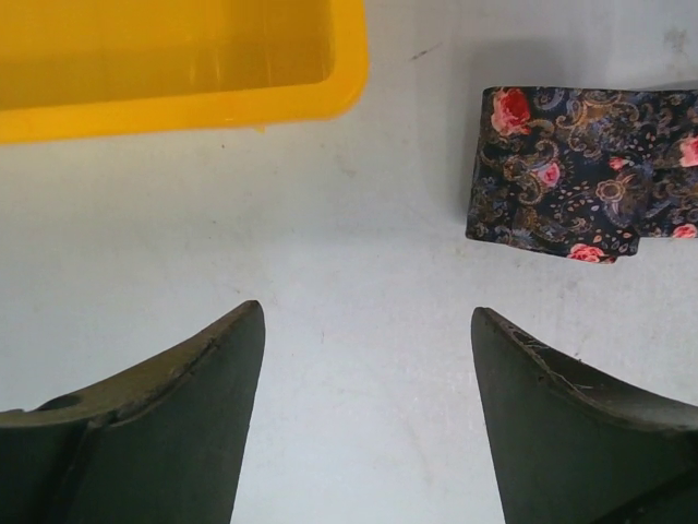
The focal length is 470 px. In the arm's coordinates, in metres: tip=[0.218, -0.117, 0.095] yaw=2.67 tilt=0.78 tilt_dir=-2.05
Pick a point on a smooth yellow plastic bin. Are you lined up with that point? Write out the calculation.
Smooth yellow plastic bin: at (32, 70)
Spot straight below the gripper: (363, 280)
Error right in the image ≈ -0.159 m
Error up in the image ≈ 0.102 m
Image right, in the arm's axes = (cos(yaw), sin(yaw)) = (cos(2.67), sin(2.67)) = (-0.891, 0.454)
Image up, in the arm's axes = (-sin(yaw), cos(yaw)) = (-0.454, -0.891)
Move = error right · image right + error up · image up = -0.159 · (-0.891, 0.454) + 0.102 · (-0.454, -0.891) = (0.095, -0.163) m
Target = tip + move = (0.218, -0.117) + (0.095, -0.163) = (0.313, -0.280) m
Distance to move = √(0.095² + (-0.163)²) = 0.189 m
Lined up (within 0.02 m)? 0.189 ≥ 0.02, so no
